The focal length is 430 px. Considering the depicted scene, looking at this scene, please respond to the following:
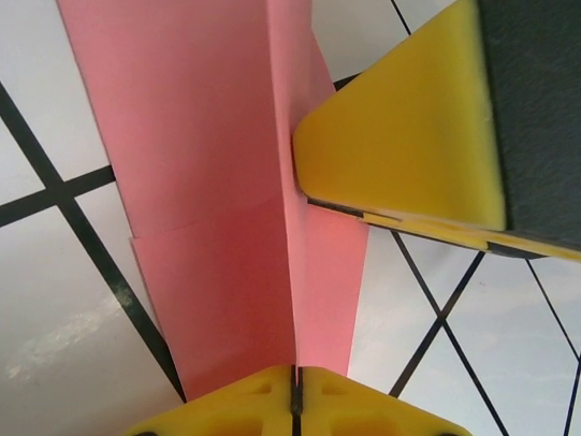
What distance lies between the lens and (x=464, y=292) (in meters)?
0.185

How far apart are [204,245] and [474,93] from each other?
0.064 meters

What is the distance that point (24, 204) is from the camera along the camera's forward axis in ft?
0.283

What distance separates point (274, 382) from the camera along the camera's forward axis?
0.266 ft

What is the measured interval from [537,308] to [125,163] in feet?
0.740

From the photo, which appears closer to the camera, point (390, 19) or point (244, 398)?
point (244, 398)

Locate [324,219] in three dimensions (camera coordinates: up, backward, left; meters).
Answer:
(-0.001, -0.132, -0.011)

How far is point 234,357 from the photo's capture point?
9.7 centimetres

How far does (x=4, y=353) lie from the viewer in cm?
7.6

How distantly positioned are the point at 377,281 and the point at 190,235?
7.6cm

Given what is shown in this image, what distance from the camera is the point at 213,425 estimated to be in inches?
2.76

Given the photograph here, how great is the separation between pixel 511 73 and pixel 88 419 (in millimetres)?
96

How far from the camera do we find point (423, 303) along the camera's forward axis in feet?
0.535

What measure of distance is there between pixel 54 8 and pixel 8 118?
0.108 ft

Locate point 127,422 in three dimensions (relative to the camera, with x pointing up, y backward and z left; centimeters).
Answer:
(-4.2, -8.6, 3.4)

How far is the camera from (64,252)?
88 mm

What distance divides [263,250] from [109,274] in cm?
3.5

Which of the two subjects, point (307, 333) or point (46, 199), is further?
point (307, 333)

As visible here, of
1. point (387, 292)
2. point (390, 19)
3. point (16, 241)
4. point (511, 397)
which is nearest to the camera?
point (16, 241)

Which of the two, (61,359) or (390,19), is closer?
(61,359)

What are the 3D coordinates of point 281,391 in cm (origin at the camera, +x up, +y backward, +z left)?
(-3.2, -7.7, 0.2)

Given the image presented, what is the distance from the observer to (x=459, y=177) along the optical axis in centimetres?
6.4

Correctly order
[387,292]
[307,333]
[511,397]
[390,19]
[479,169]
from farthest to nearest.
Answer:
[390,19] > [511,397] > [387,292] > [307,333] > [479,169]
